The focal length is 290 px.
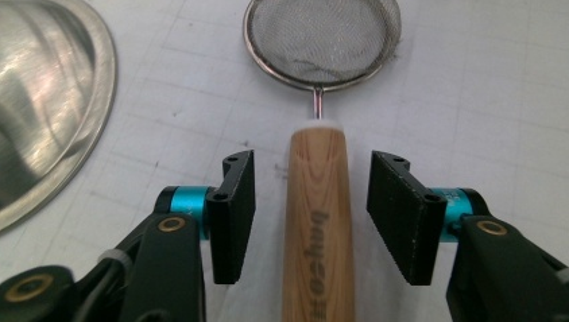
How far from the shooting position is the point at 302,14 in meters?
0.14

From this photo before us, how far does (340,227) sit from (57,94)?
0.472 feet

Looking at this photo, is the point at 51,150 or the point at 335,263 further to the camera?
the point at 51,150

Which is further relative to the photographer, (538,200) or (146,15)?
(146,15)

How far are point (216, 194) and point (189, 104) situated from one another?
3.01 inches

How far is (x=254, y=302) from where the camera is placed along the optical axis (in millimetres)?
107

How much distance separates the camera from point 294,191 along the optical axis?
0.10 metres

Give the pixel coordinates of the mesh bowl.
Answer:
[322, 35]

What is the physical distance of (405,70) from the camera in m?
0.13

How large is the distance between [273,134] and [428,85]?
0.07 meters

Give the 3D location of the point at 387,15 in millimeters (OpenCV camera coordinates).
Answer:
(49, -70, 139)

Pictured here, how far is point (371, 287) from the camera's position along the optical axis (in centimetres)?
10.5

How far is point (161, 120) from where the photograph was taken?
0.13 meters

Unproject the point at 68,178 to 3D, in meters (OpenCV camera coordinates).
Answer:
(-0.095, 0.008, 0.127)

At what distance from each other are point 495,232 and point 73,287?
8.5 centimetres

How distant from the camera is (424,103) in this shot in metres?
0.12

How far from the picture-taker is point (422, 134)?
0.12 m
